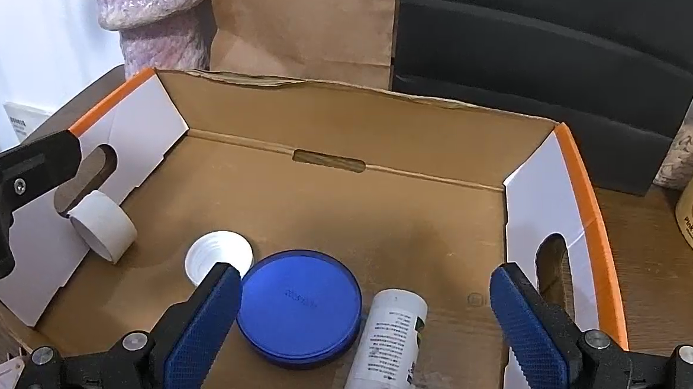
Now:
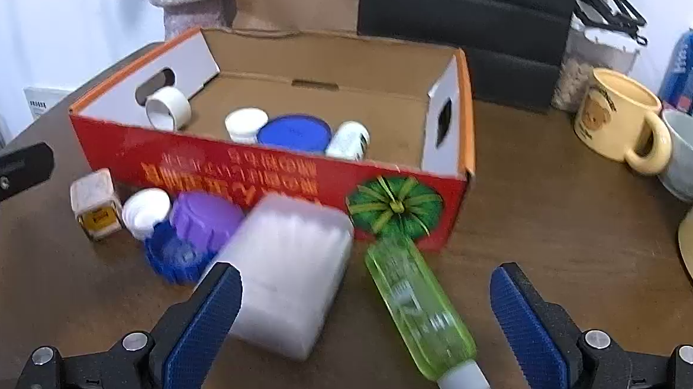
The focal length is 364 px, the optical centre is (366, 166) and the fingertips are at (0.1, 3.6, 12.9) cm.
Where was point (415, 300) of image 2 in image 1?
out of view
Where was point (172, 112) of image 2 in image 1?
[101, 240]
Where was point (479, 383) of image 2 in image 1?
out of view
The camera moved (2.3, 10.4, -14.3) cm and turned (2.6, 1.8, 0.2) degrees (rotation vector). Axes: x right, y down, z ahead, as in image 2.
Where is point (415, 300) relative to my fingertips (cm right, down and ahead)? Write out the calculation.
Same point in image 1: out of view, so can't triangulate
Estimated depth ≈ 17.7 cm
Right of the camera ≈ 2.5 cm
Down from the camera ≈ 6.9 cm
Offset = (right, down, depth) − fingertips = (2.5, 6.9, 17.7) − (0.1, 3.6, 12.9) = (2.4, 3.3, 4.8) cm
Between the fingers? no
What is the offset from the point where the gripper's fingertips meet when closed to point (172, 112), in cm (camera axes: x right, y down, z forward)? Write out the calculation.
Same point in image 1: (101, 240)
Lens distortion: too large to triangulate
Estimated depth ≈ 30.5 cm
Right of the camera ≈ -18.2 cm
Down from the camera ≈ -5.0 cm
Offset = (right, down, depth) − fingertips = (-18.2, -5.0, 30.5) − (0.1, 3.6, 12.9) = (-18.3, -8.6, 17.6) cm
Between the fingers? no
